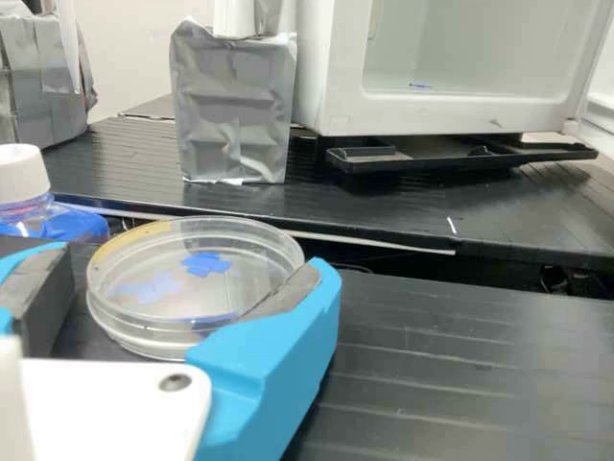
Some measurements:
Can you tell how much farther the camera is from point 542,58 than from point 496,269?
It's 7.0 inches deeper.

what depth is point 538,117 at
Maybe 18.0 inches.

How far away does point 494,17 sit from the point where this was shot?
I'd say 20.5 inches.

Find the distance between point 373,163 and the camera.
Roughly 13.4 inches.

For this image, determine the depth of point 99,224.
Maybe 11.7 inches.

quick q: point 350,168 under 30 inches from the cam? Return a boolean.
True

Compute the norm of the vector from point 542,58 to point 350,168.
roughly 11.7 inches

